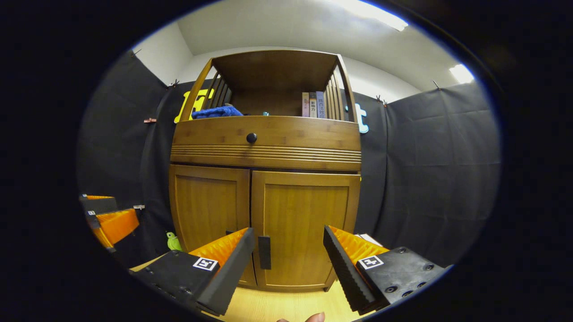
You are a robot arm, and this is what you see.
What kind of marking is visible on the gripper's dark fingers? Black-and-white square markers
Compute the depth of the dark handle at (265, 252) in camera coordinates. Approximately 12.1 inches.
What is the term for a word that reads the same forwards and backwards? Such a word is called a palindrome.
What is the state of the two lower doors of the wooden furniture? The two lower doors are shut.
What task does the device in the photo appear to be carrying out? It appears to be approaching a wooden cabinet, possibly to open it.
